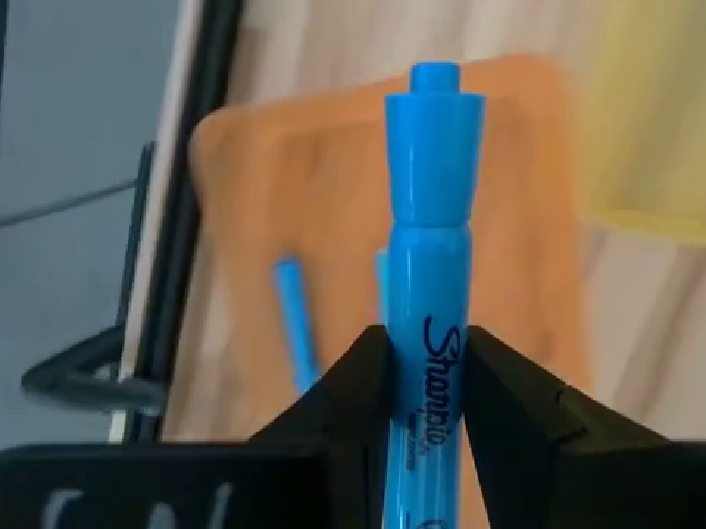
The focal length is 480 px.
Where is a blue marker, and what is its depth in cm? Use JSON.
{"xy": [434, 115], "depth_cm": 8.4}
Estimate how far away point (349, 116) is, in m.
0.293
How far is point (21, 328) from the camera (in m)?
1.398
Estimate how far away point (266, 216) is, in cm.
31.2
